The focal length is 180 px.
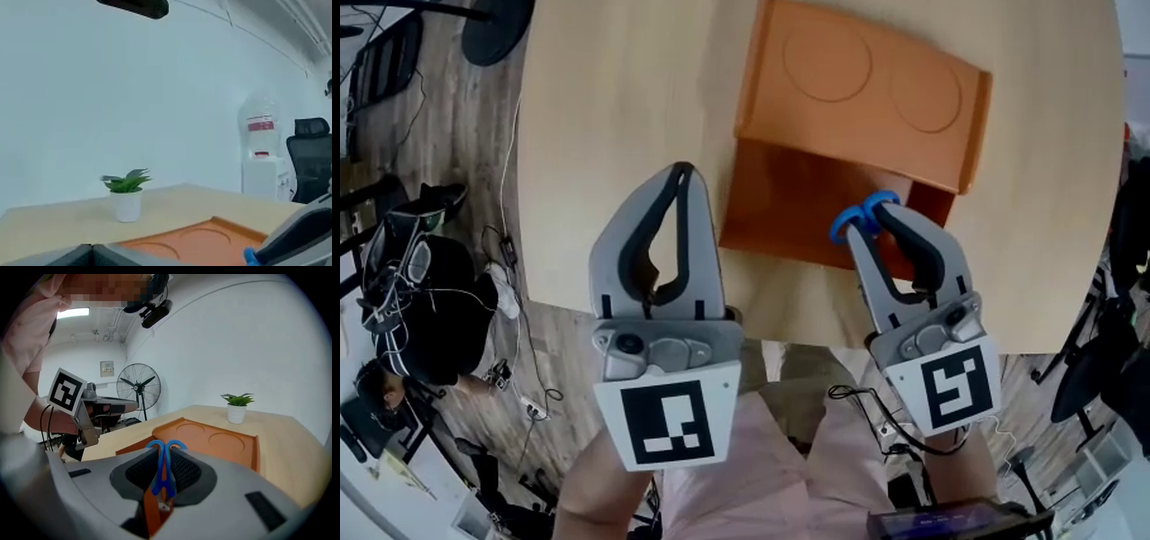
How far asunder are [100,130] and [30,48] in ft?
1.84

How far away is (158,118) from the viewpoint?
3.429 feet

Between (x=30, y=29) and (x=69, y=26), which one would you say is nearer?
(x=30, y=29)

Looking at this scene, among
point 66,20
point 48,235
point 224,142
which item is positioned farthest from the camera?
point 224,142

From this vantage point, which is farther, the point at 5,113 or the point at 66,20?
the point at 66,20

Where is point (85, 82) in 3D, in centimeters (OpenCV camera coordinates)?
(-38.3, -27.0, 82.0)

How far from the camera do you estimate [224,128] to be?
1383 mm

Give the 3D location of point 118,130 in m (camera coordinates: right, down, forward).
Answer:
(-0.237, -0.018, 0.886)

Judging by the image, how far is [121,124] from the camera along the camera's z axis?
90.2cm

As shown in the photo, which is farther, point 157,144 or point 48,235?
point 157,144

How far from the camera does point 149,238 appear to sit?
0.26 meters

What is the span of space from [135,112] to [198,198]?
530 millimetres

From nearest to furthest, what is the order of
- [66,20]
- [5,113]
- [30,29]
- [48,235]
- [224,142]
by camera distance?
1. [48,235]
2. [5,113]
3. [30,29]
4. [66,20]
5. [224,142]

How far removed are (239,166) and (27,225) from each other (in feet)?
4.78

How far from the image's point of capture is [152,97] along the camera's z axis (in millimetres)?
1039

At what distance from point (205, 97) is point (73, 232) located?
46.19 inches

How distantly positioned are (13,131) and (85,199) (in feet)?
1.57

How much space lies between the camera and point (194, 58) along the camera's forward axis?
131.2 centimetres

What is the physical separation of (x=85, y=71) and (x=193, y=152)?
78.6 cm

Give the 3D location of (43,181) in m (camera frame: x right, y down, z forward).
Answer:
(-0.531, 0.213, 0.630)

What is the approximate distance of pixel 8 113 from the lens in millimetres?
573

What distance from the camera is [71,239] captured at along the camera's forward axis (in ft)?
1.14

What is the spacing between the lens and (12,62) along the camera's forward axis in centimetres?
61.0
